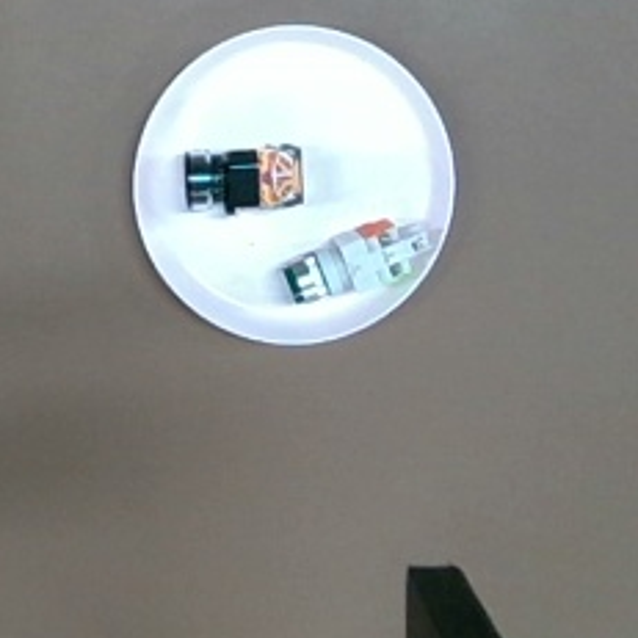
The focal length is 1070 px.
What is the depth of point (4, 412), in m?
0.651
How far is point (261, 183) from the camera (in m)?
0.611
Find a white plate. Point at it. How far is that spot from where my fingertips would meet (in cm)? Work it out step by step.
Where the fingertips would meet: pixel (90, 589), depth ≈ 16.4 cm
White plate: pixel (310, 87), depth ≈ 62.4 cm
Forward = object depth − fingertip depth = 62.4 − 16.4 = 46.0 cm
Right of the fingertips ≈ 9.8 cm
Down from the fingertips ≈ -12.6 cm
Straight-line distance = √(forward² + right² + down²) = √(46.0² + 9.8² + (-12.6)²) = 48.7 cm
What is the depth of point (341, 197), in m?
0.630
